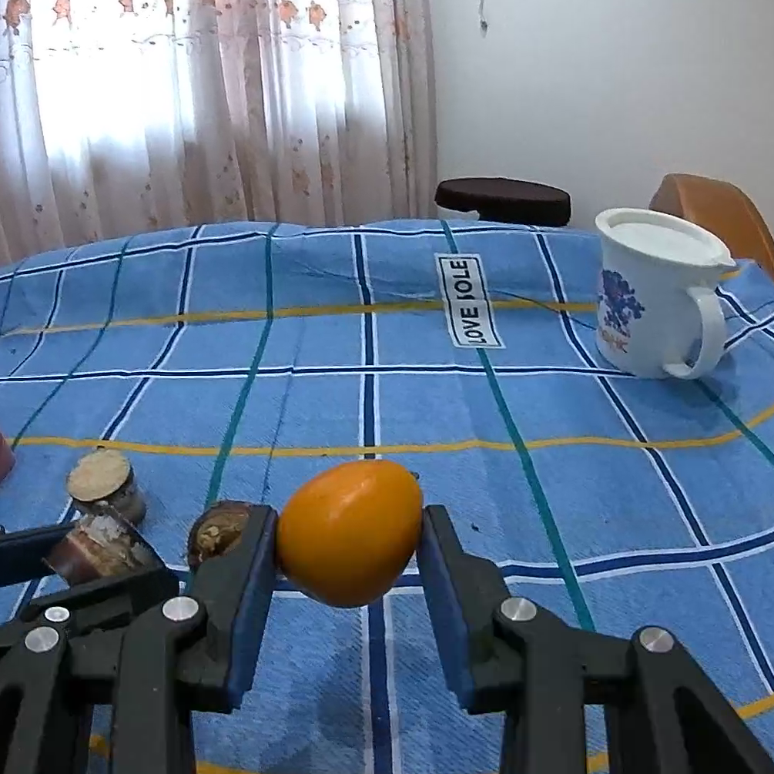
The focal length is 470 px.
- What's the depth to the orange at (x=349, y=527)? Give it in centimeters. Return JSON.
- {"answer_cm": 10.4}
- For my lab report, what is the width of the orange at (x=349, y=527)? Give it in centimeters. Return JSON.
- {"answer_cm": 3.2}
